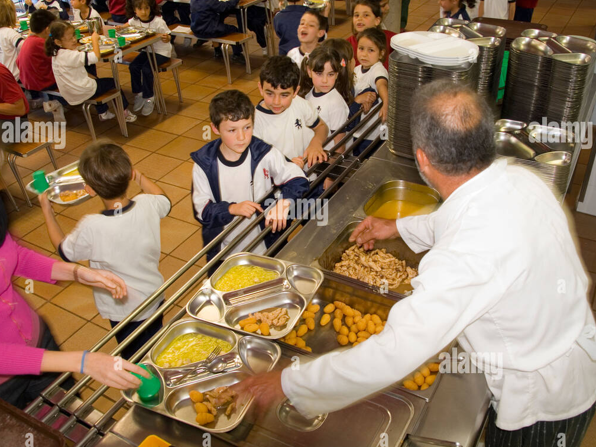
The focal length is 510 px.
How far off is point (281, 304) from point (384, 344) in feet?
2.35

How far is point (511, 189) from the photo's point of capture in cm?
153

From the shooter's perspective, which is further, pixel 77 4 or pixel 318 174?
pixel 77 4

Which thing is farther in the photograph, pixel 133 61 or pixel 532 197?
pixel 133 61

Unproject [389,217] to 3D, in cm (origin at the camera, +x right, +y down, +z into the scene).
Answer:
(48, -3, 269)

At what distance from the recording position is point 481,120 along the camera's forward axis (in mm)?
1493

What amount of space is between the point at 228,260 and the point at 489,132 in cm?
118

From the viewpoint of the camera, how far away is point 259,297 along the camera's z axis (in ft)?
6.75

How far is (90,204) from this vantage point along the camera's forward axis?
4945 millimetres

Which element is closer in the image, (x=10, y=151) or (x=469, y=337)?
(x=469, y=337)

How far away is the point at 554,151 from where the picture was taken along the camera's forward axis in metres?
2.33

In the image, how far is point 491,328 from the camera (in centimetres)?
155

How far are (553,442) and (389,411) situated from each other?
2.06 ft

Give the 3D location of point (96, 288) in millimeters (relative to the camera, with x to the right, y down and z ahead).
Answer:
(-1061, 344, 2667)

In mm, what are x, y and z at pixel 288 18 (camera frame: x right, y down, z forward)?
(-109, -2284, 5758)

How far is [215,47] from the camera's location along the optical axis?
8.40 meters

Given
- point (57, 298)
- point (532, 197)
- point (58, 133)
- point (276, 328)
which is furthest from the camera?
point (58, 133)

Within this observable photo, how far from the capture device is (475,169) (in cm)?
154

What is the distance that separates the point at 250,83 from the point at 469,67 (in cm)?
507

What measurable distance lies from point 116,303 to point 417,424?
1.68 m

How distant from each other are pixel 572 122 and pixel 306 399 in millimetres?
2090

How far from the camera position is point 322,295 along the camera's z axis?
2.15m

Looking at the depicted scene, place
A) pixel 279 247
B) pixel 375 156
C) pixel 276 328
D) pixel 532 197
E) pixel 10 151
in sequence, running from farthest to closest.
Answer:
1. pixel 10 151
2. pixel 375 156
3. pixel 279 247
4. pixel 276 328
5. pixel 532 197
